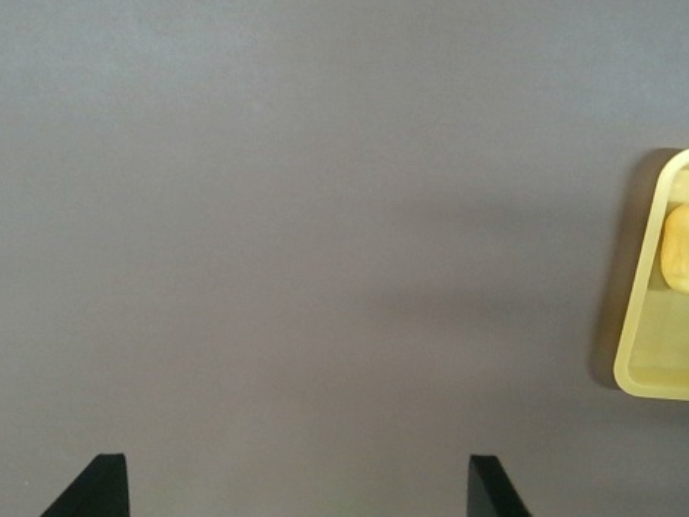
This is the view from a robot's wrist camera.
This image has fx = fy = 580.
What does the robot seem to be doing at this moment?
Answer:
Unclear, possibly a pick-and-place task
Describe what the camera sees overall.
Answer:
The view is mostly a plain grey surface. A yellow tray holding a rounded yellow-orange item is partly cut off at the right edge. Two dark gripper tips show along the bottom.
Report the depth value at the surface at (573, 242). (Unit: mm)
Answer:
592 mm.
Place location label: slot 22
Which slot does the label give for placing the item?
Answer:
Slot 22
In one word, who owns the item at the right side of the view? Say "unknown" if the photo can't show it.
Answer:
Unknown
I need to know if the surface at (469, 176) is closer than 900 mm to the camera. True or false?
Answer:
True.
How far away does the tray at (631, 358) sit from the point where this was shot in mm?
Answer:
621 mm.
